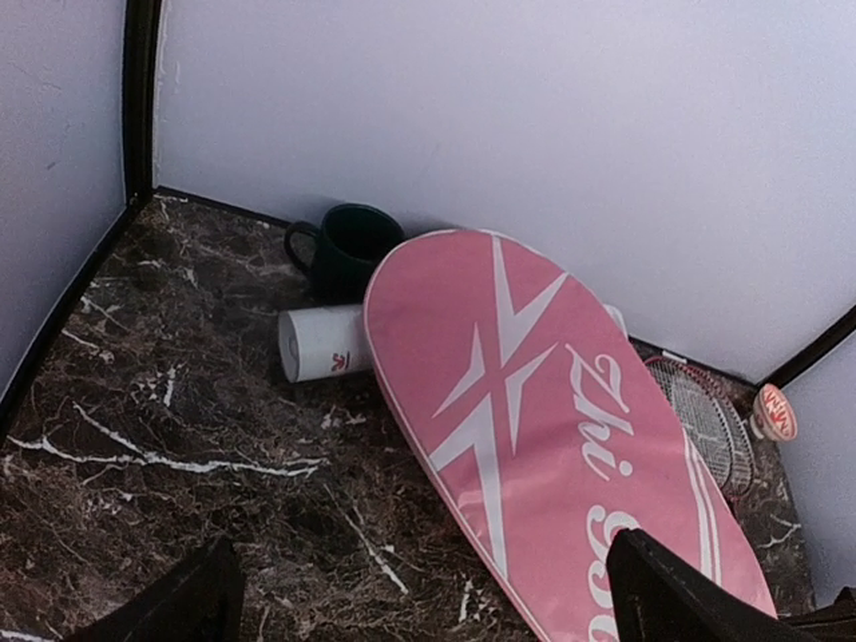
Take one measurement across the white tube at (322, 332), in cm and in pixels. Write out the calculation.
Real size ≈ 6.3 cm
Endpoints: (319, 308), (328, 378)
Apparent size = √((328 - 319)² + (378 - 308)²) = 71 px
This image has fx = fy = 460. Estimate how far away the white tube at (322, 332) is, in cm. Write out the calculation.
Depth = focal length · real size / apparent size = 460 · 6.3 / 71 = 40.8 cm
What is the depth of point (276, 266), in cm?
50.4
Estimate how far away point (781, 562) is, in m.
0.489
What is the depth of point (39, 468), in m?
0.275
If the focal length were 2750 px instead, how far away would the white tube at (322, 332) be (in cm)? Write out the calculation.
Depth = focal length · real size / apparent size = 2750 · 6.3 / 71 = 244.0 cm
